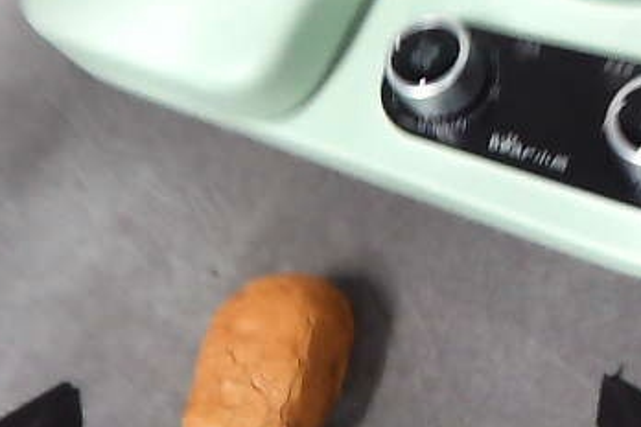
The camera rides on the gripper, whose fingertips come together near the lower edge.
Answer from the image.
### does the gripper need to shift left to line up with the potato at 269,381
Yes

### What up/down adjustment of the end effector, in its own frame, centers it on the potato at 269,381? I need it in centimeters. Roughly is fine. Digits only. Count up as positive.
-10

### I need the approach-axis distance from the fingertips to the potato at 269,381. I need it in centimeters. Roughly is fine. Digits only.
17

